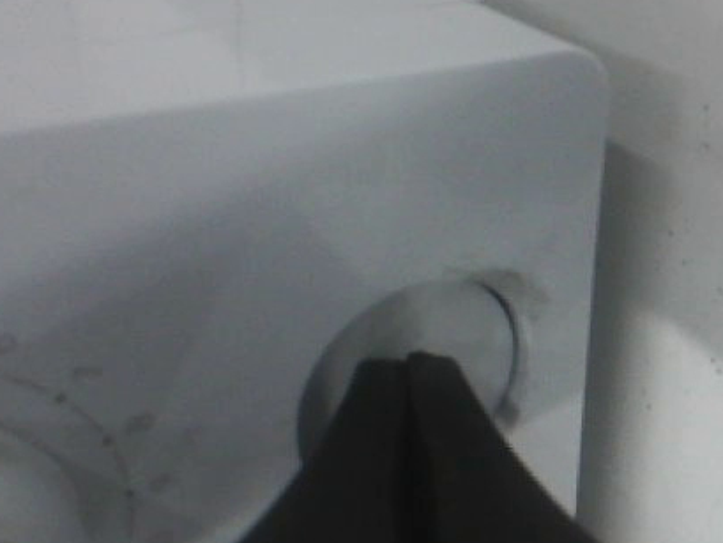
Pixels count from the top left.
| the round button near (442, 328) camera distance | 122 millimeters |
| point (193, 66) distance to camera | 110 millimeters |
| distance from camera to point (177, 298) | 104 millimeters |
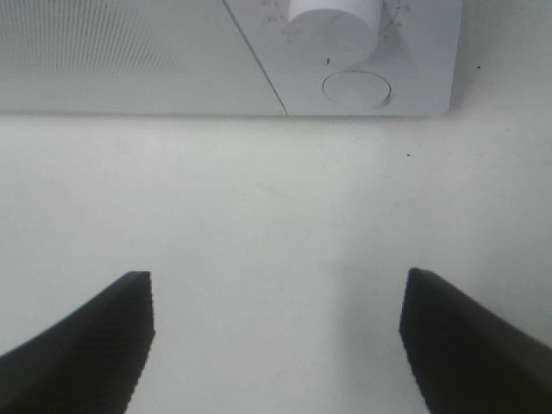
| the round button near (356, 88) camera distance | 230 millimeters |
| point (192, 289) distance to camera | 268 millimeters |
| distance from camera to point (362, 254) | 248 millimeters |
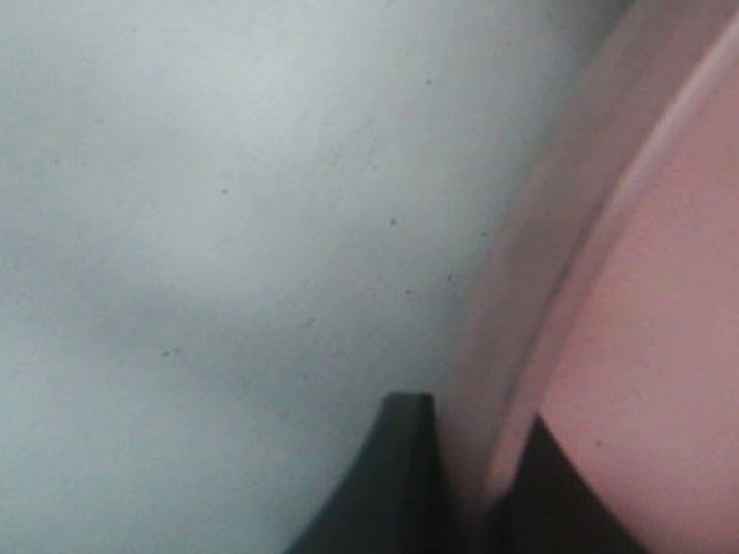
| point (591, 553) camera distance | 79 millimeters |
| point (243, 100) distance to camera | 172 millimeters |
| distance from camera to point (33, 288) | 172 millimeters |
